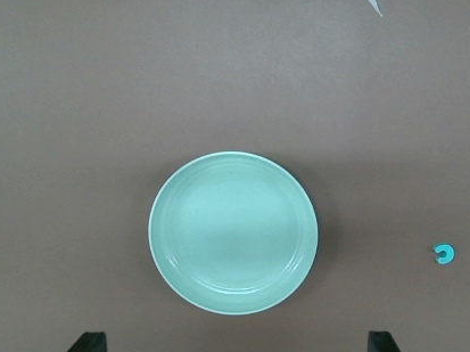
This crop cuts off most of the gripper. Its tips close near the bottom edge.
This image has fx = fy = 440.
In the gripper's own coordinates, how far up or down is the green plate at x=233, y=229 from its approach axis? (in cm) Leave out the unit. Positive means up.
-3.6

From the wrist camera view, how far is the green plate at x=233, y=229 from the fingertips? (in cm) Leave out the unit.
36.9

